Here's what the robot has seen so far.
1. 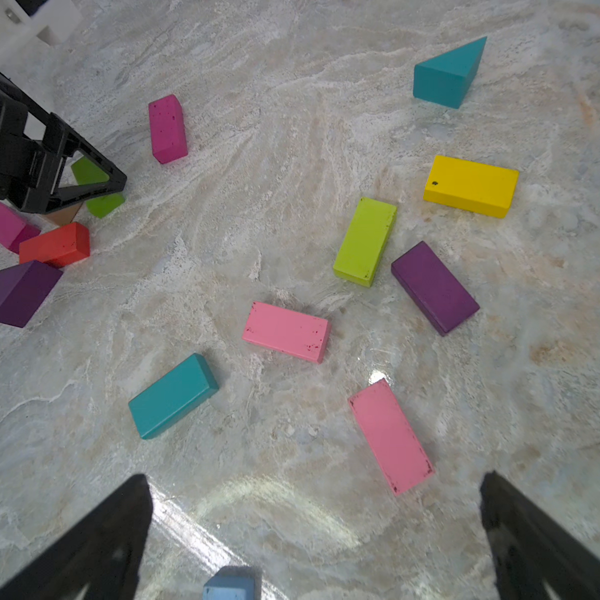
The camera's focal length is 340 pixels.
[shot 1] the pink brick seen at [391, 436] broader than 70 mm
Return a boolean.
false
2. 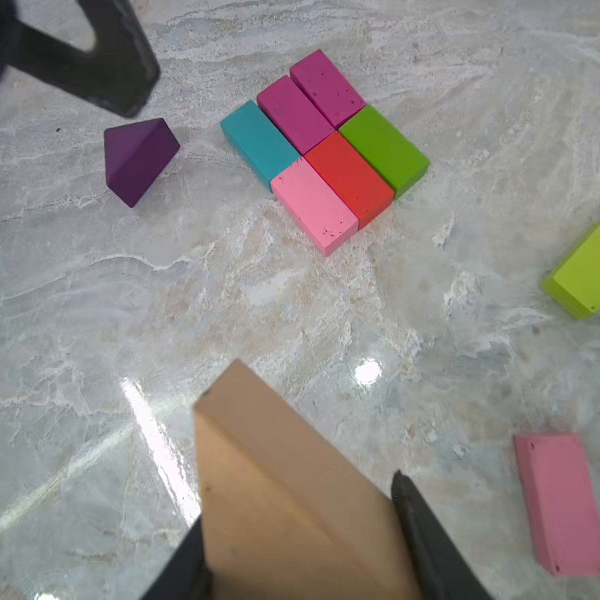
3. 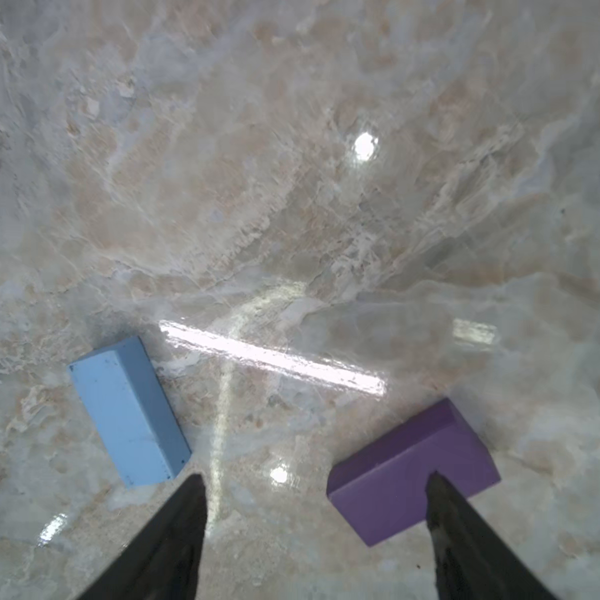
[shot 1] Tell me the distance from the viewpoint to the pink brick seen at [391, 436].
Estimated at 212 mm.
